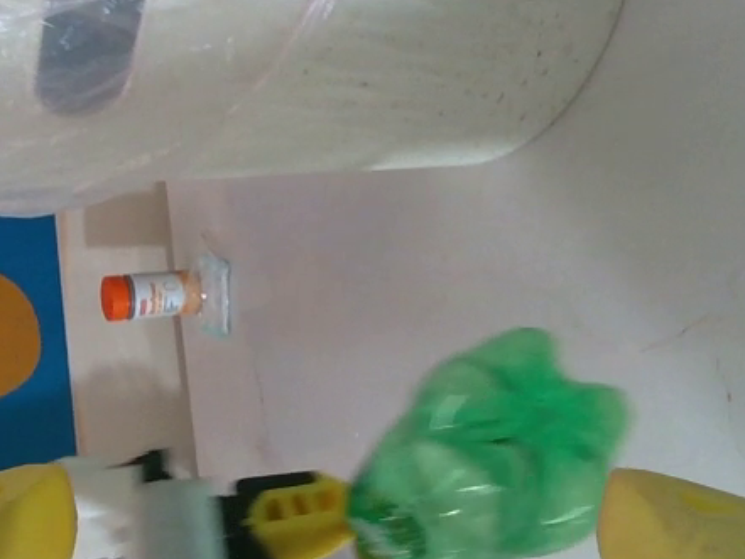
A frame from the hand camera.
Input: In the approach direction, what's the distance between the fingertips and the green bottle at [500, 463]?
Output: 6.5 cm.
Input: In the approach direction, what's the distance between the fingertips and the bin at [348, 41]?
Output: 18.3 cm.
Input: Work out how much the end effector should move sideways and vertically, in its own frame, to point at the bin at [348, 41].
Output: Right 0.4 cm / up 3.5 cm.
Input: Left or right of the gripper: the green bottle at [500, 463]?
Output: Right.
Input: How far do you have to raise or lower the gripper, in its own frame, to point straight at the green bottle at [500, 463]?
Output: Down 5.6 cm.
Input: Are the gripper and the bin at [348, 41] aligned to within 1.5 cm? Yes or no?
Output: No.
